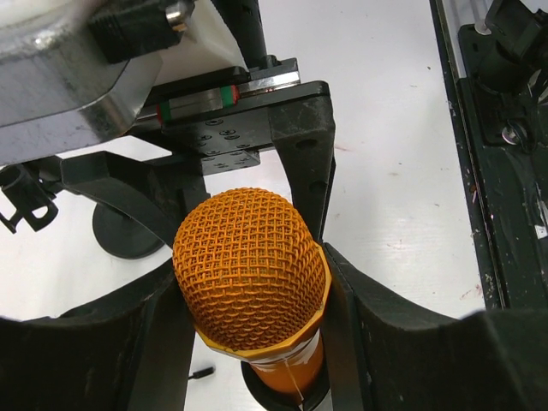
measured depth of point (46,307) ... 43.1 cm
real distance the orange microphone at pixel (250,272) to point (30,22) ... 7.3 cm
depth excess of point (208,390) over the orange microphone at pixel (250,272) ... 28.1 cm
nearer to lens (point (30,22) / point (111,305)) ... point (30,22)
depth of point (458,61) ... 48.6 cm
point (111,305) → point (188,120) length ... 6.6 cm
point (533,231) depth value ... 39.8 cm
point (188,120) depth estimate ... 11.7 cm
